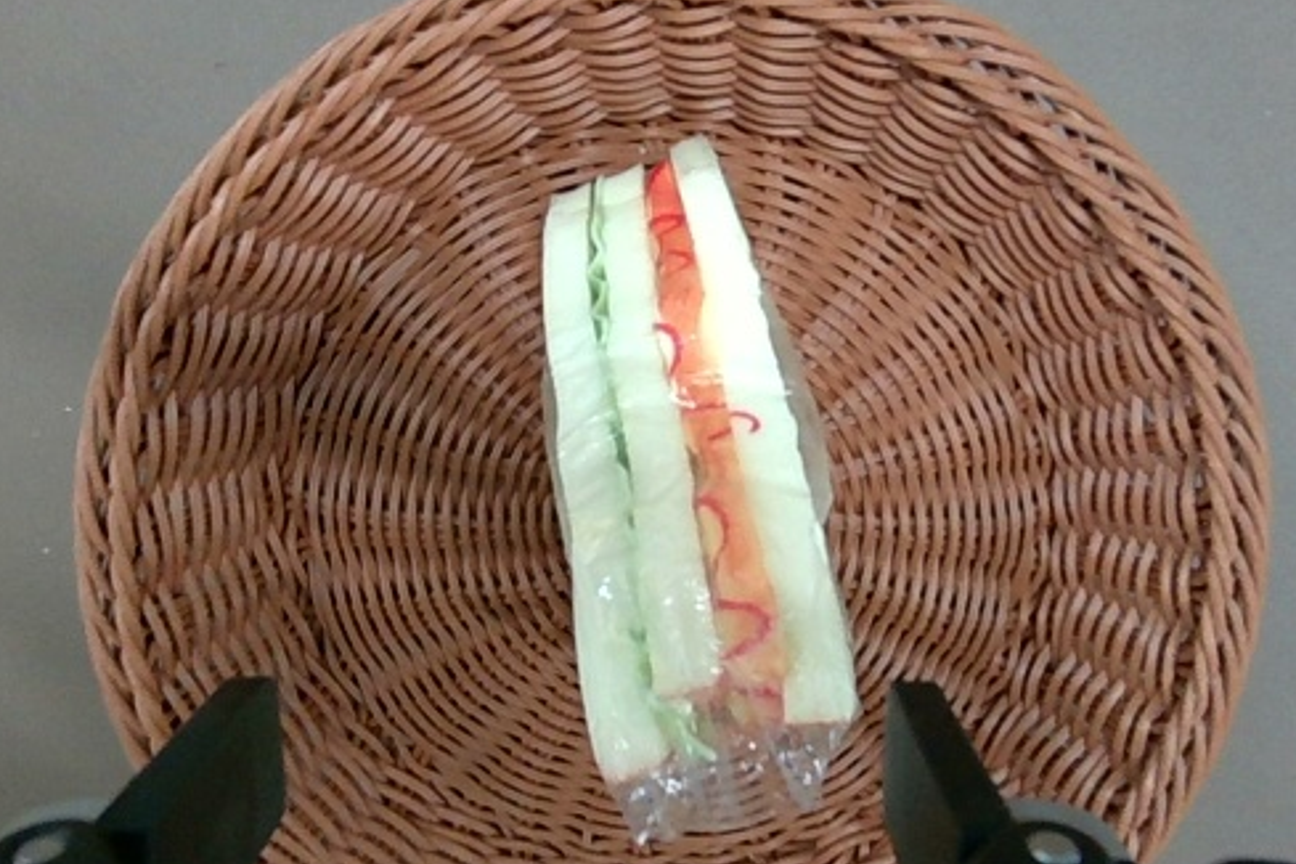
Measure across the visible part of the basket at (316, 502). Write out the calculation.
Real span ≈ 28.7 cm
Edge pixels: (78, 463), (1265, 463)
Apparent span = 1265 - 78 = 1187 px
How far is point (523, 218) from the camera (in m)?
0.283
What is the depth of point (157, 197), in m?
0.293
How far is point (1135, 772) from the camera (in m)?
0.262
